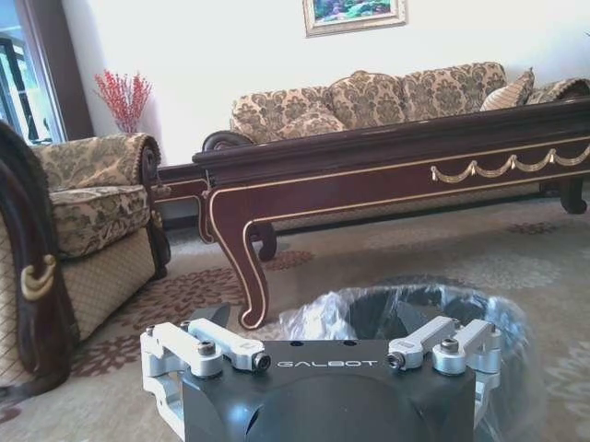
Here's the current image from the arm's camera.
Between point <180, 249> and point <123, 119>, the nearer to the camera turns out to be point <180, 249>.
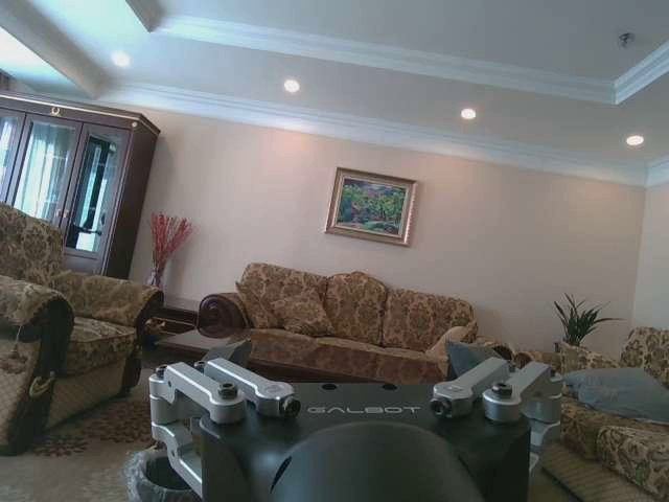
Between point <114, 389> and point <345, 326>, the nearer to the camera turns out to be point <114, 389>.
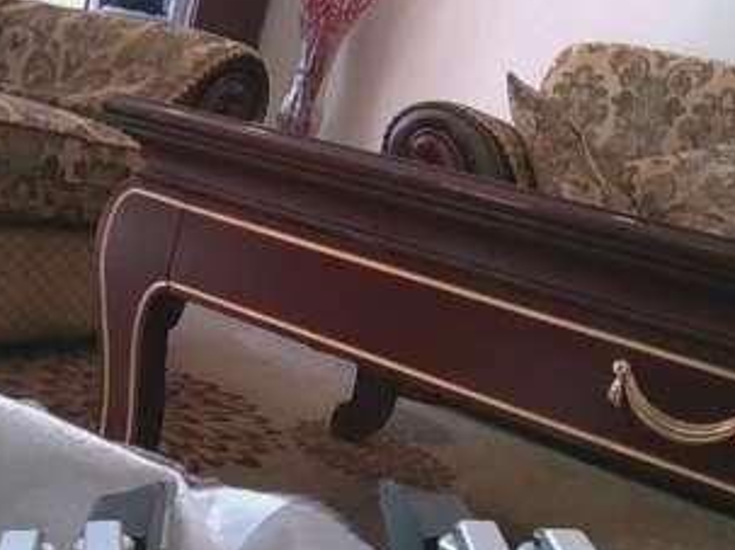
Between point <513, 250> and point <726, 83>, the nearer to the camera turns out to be point <513, 250>.
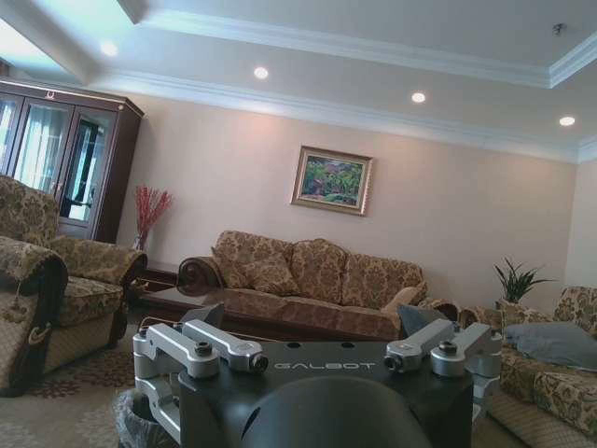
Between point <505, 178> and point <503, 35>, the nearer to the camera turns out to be point <503, 35>.
